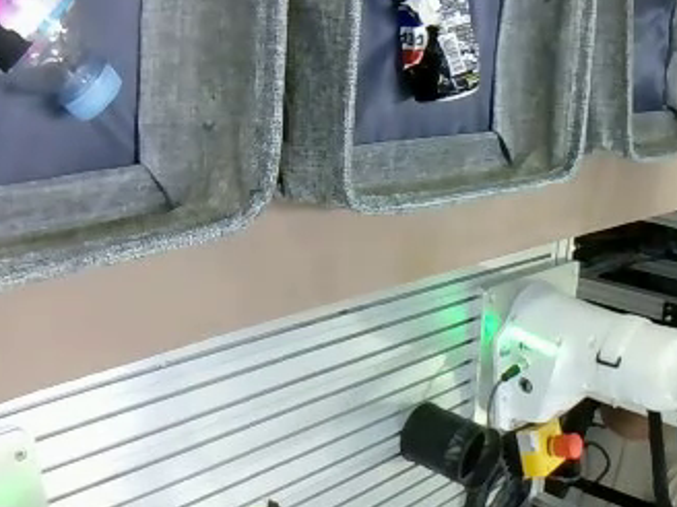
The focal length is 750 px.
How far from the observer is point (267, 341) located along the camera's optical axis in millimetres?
725

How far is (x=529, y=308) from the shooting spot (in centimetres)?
97.9

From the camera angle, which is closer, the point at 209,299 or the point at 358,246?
the point at 209,299

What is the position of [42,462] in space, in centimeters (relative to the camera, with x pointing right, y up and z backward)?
(-25.2, -16.7, -57.7)

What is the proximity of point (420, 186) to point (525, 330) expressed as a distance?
0.46 meters

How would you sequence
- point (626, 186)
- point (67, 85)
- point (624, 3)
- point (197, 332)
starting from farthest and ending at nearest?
point (626, 186)
point (624, 3)
point (197, 332)
point (67, 85)

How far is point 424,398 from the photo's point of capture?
0.92 metres

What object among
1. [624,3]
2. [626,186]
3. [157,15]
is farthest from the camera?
[626,186]

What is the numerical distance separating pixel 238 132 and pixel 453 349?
588mm

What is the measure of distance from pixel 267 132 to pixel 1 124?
0.14 metres

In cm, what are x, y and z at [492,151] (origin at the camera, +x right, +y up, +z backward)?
(13.4, 9.2, -65.2)

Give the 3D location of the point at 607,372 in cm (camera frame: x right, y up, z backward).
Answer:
(33.5, -14.6, -88.4)

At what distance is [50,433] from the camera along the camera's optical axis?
580 millimetres

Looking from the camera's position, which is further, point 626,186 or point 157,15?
point 626,186

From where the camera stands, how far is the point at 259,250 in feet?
1.70

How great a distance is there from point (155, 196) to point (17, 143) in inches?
3.59

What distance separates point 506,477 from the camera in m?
1.02

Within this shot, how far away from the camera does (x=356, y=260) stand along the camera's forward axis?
1.917 feet

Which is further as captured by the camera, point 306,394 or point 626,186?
point 626,186

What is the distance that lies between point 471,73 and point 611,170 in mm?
366

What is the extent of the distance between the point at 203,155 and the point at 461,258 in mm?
309

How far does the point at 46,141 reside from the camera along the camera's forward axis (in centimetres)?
39.1

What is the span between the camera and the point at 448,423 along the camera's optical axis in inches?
35.39
